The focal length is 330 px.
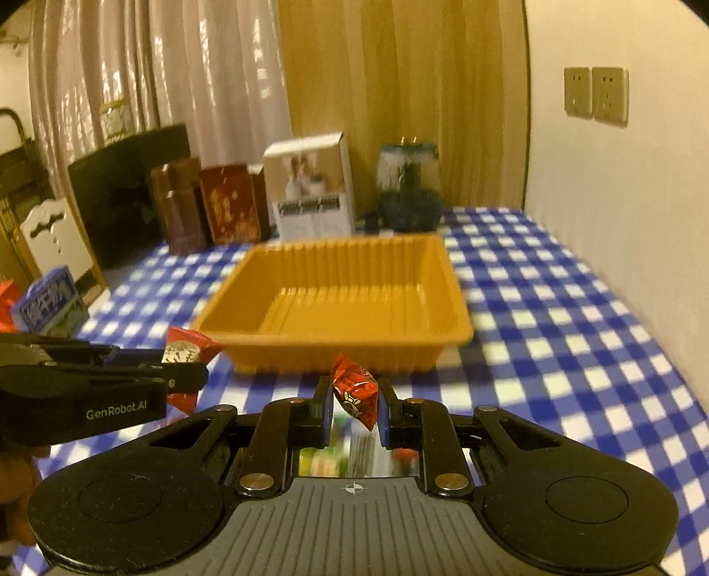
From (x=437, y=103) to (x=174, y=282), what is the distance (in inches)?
23.88

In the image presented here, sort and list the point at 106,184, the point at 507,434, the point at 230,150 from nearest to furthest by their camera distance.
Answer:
the point at 507,434, the point at 106,184, the point at 230,150

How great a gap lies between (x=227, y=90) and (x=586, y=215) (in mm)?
1500

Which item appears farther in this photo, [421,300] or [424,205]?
[424,205]

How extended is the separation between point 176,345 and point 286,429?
16.4 cm

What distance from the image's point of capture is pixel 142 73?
41.36 inches

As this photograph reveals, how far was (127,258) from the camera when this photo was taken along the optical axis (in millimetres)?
834

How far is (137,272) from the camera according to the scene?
0.581 m

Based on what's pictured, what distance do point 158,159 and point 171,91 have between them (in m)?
0.826

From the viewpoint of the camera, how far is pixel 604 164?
36.6 cm

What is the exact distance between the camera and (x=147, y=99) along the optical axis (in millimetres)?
1129

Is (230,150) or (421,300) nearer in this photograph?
(421,300)

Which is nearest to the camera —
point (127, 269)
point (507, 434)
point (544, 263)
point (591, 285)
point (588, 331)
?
point (507, 434)

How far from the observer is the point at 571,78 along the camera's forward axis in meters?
0.371

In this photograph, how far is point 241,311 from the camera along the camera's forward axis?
39.3cm

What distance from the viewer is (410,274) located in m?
0.447

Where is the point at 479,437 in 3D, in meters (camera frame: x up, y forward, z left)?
(-0.035, 0.079, -0.033)

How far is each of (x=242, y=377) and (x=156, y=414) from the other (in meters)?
0.221

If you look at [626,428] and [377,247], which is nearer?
[626,428]

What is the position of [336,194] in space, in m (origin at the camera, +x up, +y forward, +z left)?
(0.189, 0.537, 0.028)

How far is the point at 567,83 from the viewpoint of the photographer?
0.388 m

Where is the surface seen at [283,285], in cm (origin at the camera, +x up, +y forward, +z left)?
(3.1, 47.3, 10.1)

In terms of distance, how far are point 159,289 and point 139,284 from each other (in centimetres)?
7.3
